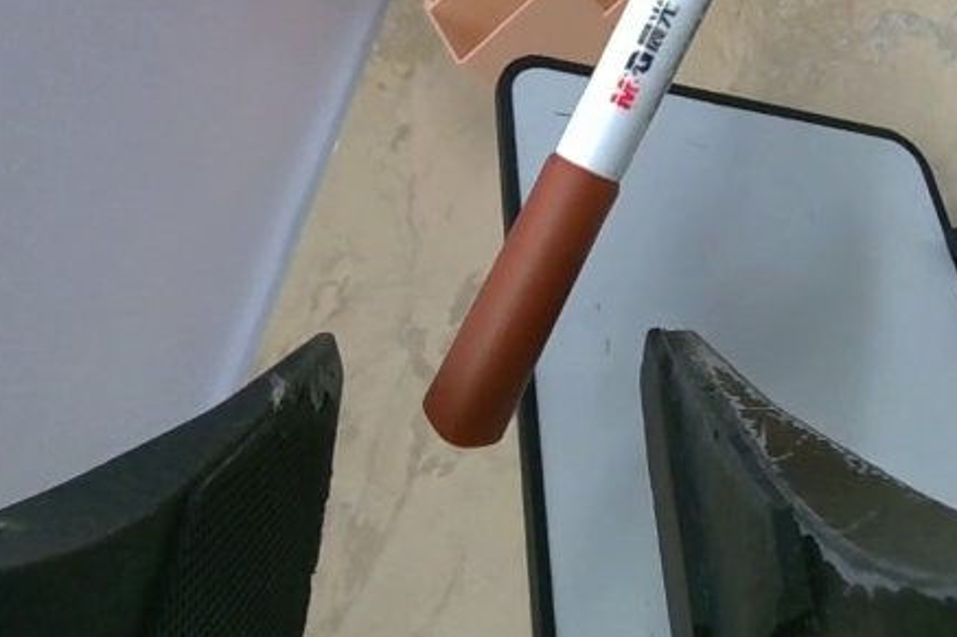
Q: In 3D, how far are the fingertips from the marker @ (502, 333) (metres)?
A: Around 0.022 m, I'd say.
